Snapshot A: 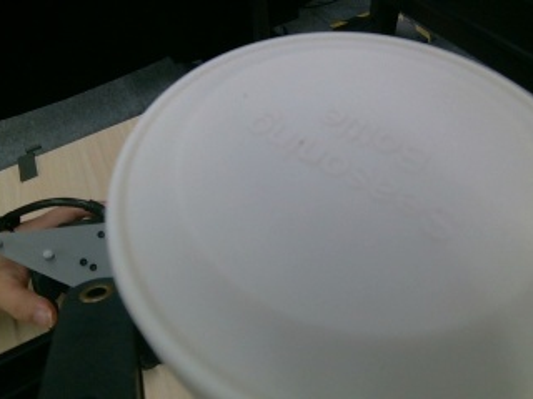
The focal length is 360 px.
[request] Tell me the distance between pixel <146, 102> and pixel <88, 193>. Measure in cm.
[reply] 110.6
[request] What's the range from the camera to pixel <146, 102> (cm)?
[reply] 143.8
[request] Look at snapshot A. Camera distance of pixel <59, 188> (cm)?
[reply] 44.2
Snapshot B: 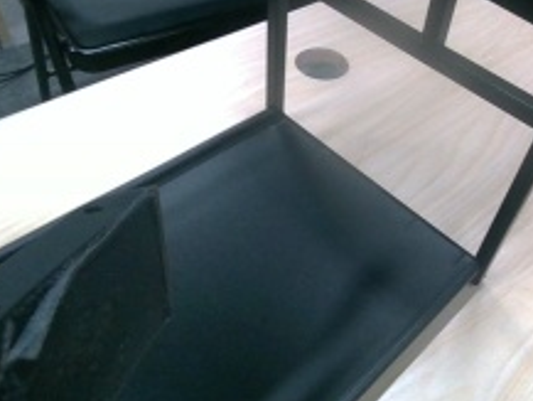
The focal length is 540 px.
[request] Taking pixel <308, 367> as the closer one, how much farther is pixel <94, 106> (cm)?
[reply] 15.0
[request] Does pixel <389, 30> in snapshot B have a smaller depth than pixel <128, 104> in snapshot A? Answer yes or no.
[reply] yes
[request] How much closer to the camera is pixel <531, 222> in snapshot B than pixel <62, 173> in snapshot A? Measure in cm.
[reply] 9.7
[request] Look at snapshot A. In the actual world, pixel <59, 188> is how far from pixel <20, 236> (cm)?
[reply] 21.4
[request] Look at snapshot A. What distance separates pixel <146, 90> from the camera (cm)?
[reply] 147.9
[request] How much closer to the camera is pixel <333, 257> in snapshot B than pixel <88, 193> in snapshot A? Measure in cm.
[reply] 11.0
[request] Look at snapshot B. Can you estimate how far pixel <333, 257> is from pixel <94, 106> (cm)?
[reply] 22.6
